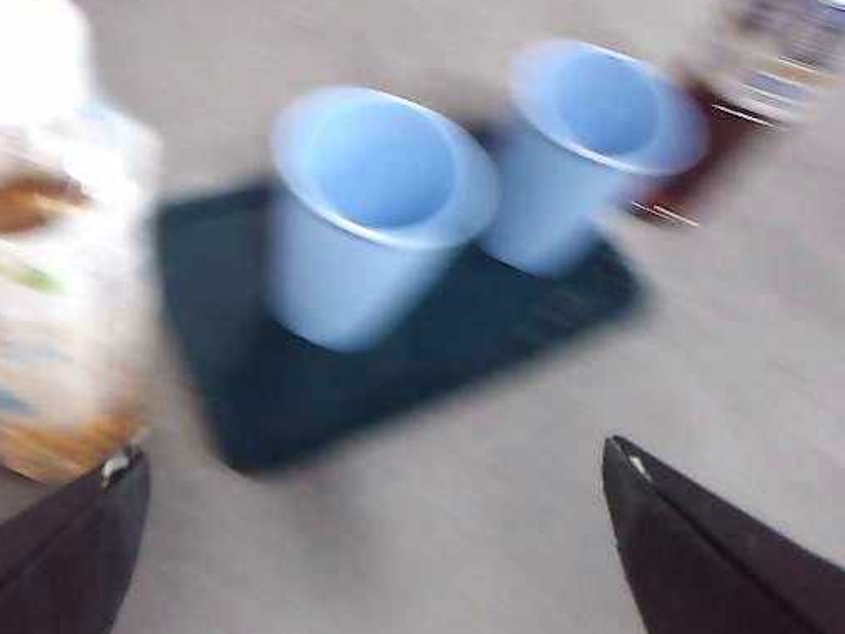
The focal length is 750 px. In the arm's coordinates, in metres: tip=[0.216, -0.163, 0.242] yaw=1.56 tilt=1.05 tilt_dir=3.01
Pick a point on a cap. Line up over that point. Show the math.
Cap: pixel (2, 52)
Where the gripper would land: below the picture
Error right in the picture ≈ -0.086 m
Error up in the picture ≈ 0.092 m
Picture right, in the arm's axes = (cos(yaw), sin(yaw)) = (cos(1.56), sin(1.56)) = (0.011, 1.000)
Picture up, in the arm's axes = (-sin(yaw), cos(yaw)) = (-1.000, 0.011)
Move = error right × picture right + error up × picture up = -0.086 × (0.011, 1.000) + 0.092 × (-1.000, 0.011) = (-0.093, -0.085) m
Target = tip + move = (0.216, -0.163) + (-0.093, -0.085) = (0.123, -0.248) m
Distance to move = √((-0.093)² + (-0.085)²) = 0.126 m
Lined up before the move (within 0.02 m)? 0.126 ≥ 0.02, so no
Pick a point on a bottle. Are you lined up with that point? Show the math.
Bottle: pixel (17, 180)
Where the gripper would land: below the picture
Error right in the picture ≈ -0.085 m
Error up in the picture ≈ 0.082 m
Picture right, in the arm's axes = (cos(yaw), sin(yaw)) = (cos(1.56), sin(1.56)) = (0.011, 1.000)
Picture up, in the arm's axes = (-sin(yaw), cos(yaw)) = (-1.000, 0.011)
Move = error right × picture right + error up × picture up = -0.085 × (0.011, 1.000) + 0.082 × (-1.000, 0.011) = (-0.083, -0.084) m
Target = tip + move = (0.216, -0.163) + (-0.083, -0.084) = (0.133, -0.247) m
Distance to move = √((-0.083)² + (-0.084)²) = 0.118 m
Lined up (within 0.02 m)? 0.118 ≥ 0.02, so no
